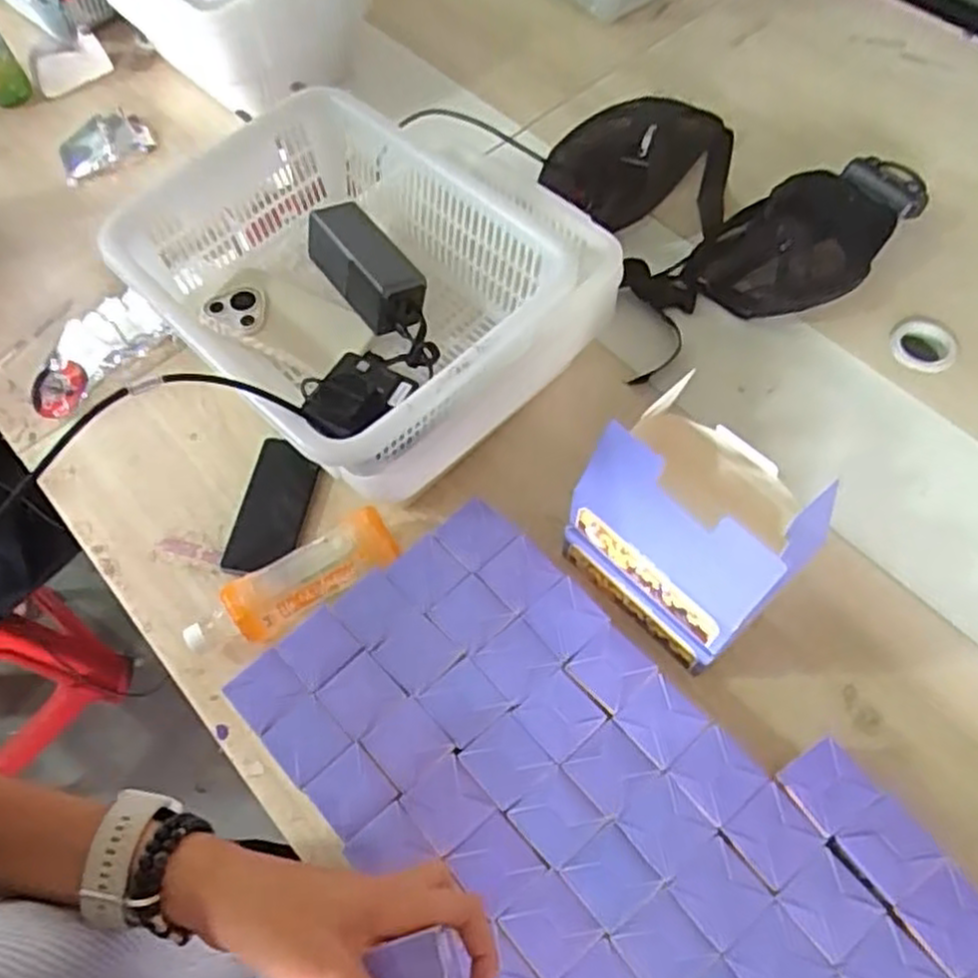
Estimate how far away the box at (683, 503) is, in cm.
69.0
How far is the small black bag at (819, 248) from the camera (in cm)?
93.8
